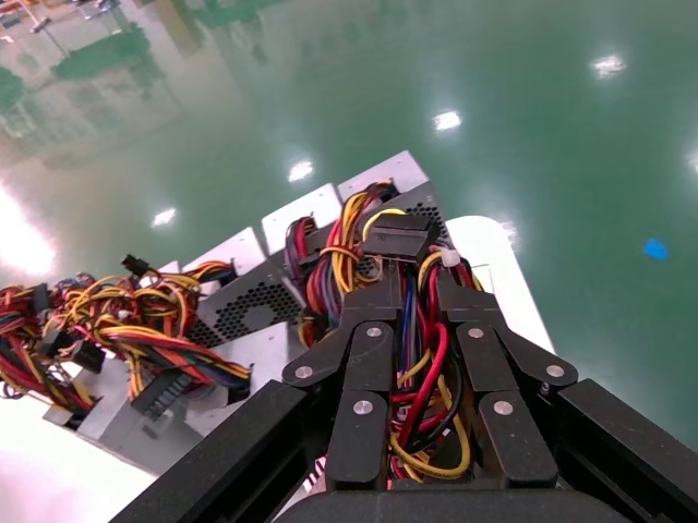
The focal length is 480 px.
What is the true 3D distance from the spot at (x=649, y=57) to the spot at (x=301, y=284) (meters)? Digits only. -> 1.68
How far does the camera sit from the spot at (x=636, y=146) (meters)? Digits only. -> 1.28
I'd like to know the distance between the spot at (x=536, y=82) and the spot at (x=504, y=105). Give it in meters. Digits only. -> 0.16
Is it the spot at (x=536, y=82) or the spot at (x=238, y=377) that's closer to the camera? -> spot at (x=238, y=377)
